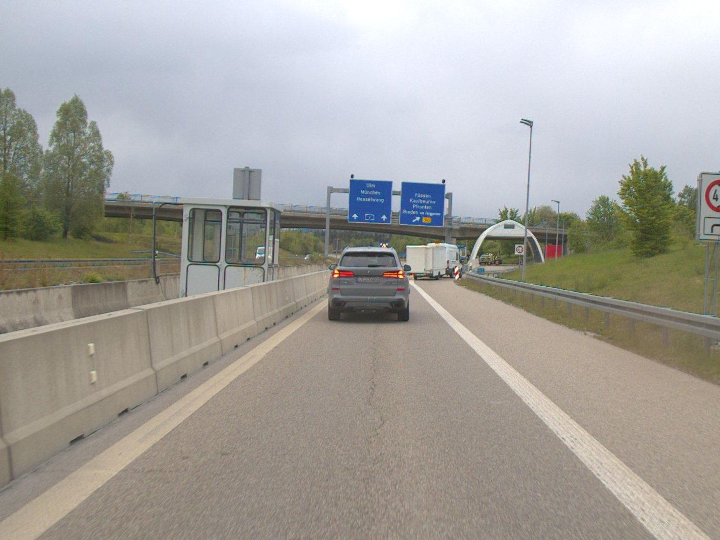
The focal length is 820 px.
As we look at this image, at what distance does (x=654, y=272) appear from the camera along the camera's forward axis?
34.0 metres

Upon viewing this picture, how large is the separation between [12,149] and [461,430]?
269ft

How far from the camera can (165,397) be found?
357 inches

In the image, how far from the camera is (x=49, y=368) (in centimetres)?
642

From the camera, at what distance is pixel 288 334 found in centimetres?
1632

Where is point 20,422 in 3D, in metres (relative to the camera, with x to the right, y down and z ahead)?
(-2.37, 1.02, 5.94)

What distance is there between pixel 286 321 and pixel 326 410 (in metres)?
11.4

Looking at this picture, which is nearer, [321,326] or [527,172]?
[321,326]

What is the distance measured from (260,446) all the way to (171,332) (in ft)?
12.0

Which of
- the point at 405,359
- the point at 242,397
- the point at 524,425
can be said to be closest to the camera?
the point at 524,425

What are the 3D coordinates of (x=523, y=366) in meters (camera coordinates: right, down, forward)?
(2.37, 1.32, 11.75)

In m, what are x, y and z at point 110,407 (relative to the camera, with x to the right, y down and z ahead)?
(-2.24, 1.18, 7.55)

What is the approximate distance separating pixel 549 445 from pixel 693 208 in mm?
13228

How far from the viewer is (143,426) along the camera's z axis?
7.47m

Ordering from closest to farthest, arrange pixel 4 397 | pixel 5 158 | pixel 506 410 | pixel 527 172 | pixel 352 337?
pixel 4 397, pixel 506 410, pixel 352 337, pixel 527 172, pixel 5 158

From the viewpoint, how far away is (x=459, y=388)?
9.71 metres

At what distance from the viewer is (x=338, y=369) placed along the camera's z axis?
11.3m

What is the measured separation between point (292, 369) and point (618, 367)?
15.3 ft

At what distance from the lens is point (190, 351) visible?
10724mm

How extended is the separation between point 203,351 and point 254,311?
477cm

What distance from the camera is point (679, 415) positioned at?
7.96 meters

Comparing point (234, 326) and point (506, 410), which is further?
point (234, 326)

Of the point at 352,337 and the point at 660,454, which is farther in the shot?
the point at 352,337
